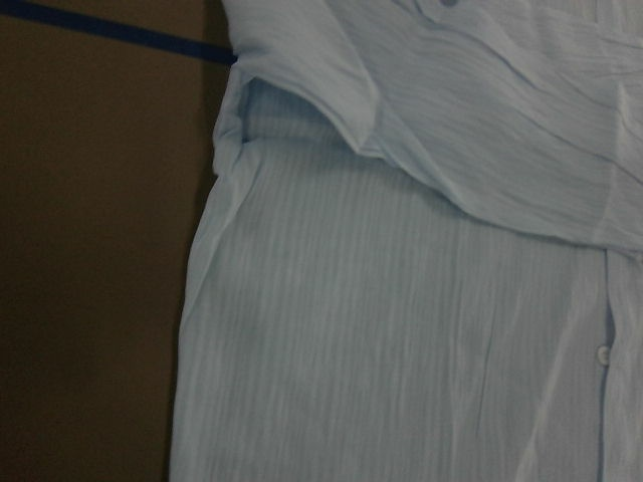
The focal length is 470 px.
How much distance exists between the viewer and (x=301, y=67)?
24.2 cm

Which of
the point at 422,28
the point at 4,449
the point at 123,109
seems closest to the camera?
the point at 4,449

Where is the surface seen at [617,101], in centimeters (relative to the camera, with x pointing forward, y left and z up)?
(33.7, -21.4, 10.3)

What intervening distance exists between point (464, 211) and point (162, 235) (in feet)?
0.570

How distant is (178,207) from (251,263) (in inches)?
1.79

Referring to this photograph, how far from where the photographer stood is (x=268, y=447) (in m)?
0.227

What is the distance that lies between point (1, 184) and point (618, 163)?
372 mm

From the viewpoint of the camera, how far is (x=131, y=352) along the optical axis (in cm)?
21.5

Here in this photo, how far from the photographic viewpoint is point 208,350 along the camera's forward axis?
0.225 metres

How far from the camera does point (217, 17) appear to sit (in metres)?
0.252

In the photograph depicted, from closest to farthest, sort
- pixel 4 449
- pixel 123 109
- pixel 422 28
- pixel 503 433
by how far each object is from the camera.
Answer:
pixel 4 449 → pixel 123 109 → pixel 503 433 → pixel 422 28

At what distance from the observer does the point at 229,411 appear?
0.734 ft

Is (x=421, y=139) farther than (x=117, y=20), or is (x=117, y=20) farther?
(x=421, y=139)

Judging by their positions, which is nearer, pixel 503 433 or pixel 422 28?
pixel 503 433

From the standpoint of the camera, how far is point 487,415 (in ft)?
0.871

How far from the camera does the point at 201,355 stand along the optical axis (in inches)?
8.83

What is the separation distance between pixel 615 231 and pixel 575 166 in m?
0.053

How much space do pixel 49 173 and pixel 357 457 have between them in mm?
203

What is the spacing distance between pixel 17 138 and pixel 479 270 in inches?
9.85

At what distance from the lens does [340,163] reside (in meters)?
0.262

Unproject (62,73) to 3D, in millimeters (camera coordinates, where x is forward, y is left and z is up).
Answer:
(224, 124, 82)

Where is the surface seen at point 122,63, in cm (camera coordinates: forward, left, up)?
(23.3, 10.0, 9.0)

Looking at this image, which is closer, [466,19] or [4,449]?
[4,449]
